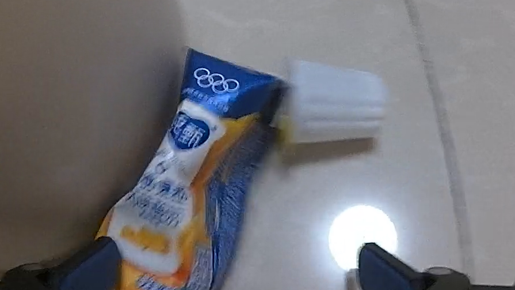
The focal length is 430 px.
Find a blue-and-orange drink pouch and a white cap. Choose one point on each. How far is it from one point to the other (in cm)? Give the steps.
Blue-and-orange drink pouch: pixel (175, 229), depth ≈ 16.0 cm
White cap: pixel (332, 104), depth ≈ 17.7 cm
Gap in the image plane ≈ 8.2 cm
Depth gap = 17.7 − 16.0 = 1.7 cm
Straight-line distance = √(gap in the image plane² + depth gap²) = √(8.2² + 1.7²) = 8.4 cm
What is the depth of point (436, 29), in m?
0.217
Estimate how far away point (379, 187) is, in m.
0.189
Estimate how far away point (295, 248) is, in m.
0.185
